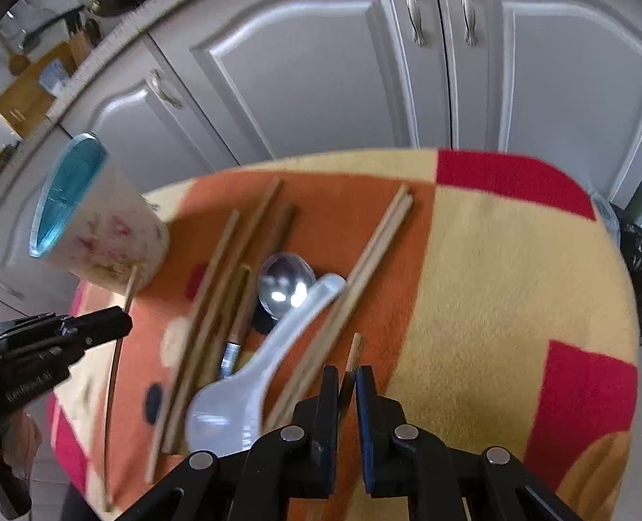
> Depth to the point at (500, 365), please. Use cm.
13 cm
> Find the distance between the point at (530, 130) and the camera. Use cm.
37 cm
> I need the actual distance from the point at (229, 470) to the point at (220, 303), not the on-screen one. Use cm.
15 cm
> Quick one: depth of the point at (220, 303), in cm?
20 cm
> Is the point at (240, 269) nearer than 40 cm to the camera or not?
yes
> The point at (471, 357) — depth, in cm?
13 cm
